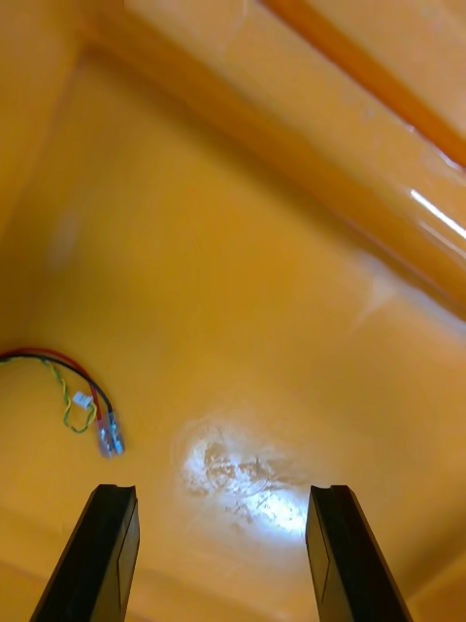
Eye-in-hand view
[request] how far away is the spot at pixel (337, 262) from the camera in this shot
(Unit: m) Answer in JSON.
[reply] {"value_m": 0.163}
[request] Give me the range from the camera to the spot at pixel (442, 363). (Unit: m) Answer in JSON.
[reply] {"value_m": 0.182}
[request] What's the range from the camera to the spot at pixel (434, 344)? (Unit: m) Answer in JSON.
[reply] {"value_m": 0.178}
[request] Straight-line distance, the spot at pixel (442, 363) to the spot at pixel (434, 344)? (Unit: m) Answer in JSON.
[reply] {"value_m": 0.012}
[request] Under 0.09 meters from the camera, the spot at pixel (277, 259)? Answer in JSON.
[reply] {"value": false}
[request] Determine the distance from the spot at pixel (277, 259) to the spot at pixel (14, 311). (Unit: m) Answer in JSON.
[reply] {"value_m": 0.118}
